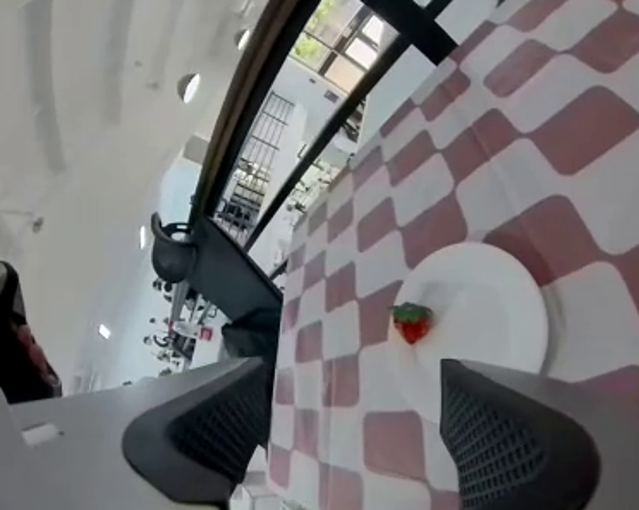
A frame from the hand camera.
[request] Find the distance between the point at (442, 179) and the camera. Use cm. Round it.
[reply] 27
[request] Given the point at (586, 275) and the point at (289, 333), return the one farther from the camera.
[reply] point at (289, 333)
[request] Check the photo: how much farther is the point at (304, 359) than the point at (426, 452) in cm? Round it.
[reply] 24
[request] Does the point at (339, 303) sit beyond the 20 centimetres mark from the camera? Yes or no?
[reply] Yes
[request] what is distance of the point at (296, 249) to the camera
Use cm. Round it.
[reply] 63
[request] Straight-line distance, the point at (289, 333) to the point at (296, 249) in cm? Round it.
[reply] 20
[request] Judging from the image, how far is the point at (304, 359) from the point at (339, 303) in cm? Round it.
[reply] 12
